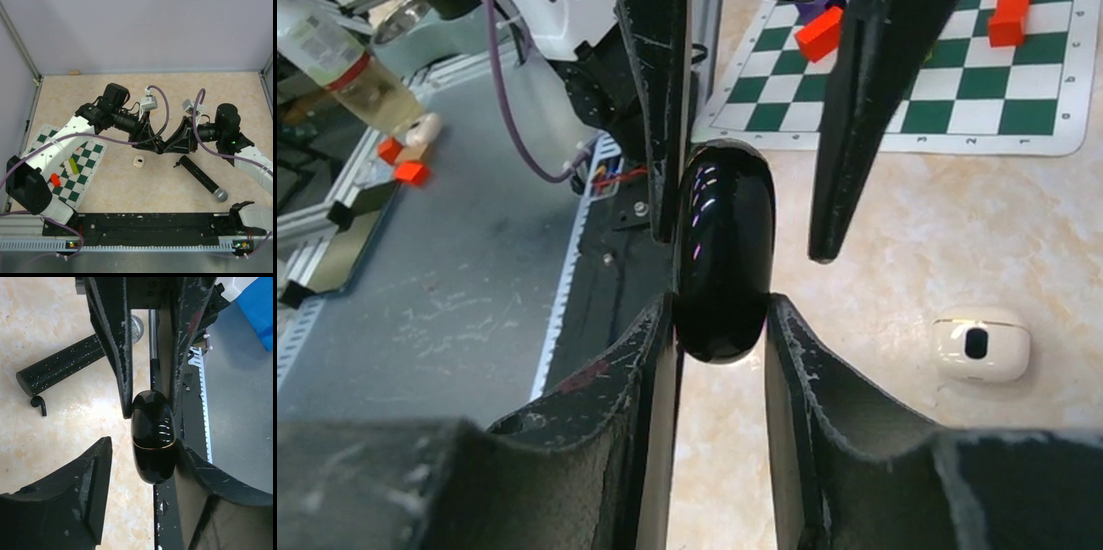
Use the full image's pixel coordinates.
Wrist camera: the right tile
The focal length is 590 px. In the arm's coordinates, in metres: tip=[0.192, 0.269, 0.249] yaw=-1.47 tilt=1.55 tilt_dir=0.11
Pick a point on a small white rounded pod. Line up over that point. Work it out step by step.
Small white rounded pod: at (980, 346)
Where the gripper would land: (724, 307)
Offset right in the picture ≈ 0.070 m
Offset up in the picture ≈ 0.078 m, after correcting for the viewing angle (in raw pixels, the point is below the landing spot)
Picture right, in the arm's axes = (cos(yaw), sin(yaw)) = (cos(-1.47), sin(-1.47)) = (0.101, -0.995)
Picture up, in the arm's axes = (-sin(yaw), cos(yaw)) = (0.995, 0.101)
Move = offset right × picture right + offset up × picture up = 0.070 × (0.101, -0.995) + 0.078 × (0.995, 0.101) = (0.085, -0.062) m
Target = tip + move = (0.192, 0.269) + (0.085, -0.062) = (0.277, 0.207) m
Distance to move = √(0.085² + (-0.062)²) = 0.105 m
Lined up already (within 0.02 m)? 0.105 ≥ 0.02, so no
